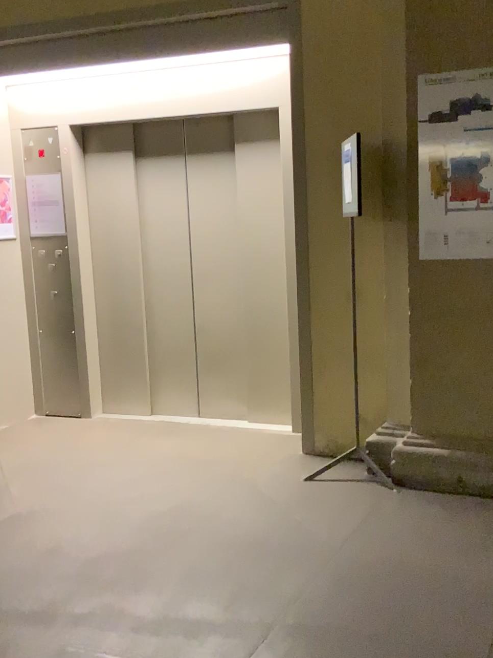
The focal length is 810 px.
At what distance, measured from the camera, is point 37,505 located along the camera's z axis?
417 centimetres

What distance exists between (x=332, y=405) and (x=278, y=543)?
1.33 m

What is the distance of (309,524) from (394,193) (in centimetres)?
173

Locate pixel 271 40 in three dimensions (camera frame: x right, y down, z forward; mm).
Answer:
(147, -1702, 4801)

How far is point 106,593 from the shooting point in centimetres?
316

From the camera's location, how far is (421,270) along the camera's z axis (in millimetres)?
4111

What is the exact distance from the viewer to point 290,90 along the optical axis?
4.66 meters

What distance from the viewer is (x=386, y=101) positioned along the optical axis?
4.38 meters

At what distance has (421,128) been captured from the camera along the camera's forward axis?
3992 millimetres

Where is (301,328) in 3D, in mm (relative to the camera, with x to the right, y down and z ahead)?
(329, -3, 4801)

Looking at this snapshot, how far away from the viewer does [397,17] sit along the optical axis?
4274 mm

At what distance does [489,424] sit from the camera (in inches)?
161

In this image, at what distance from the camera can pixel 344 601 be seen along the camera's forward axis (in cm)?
299

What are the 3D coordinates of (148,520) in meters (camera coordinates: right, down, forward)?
(-0.46, 0.90, 3.89)
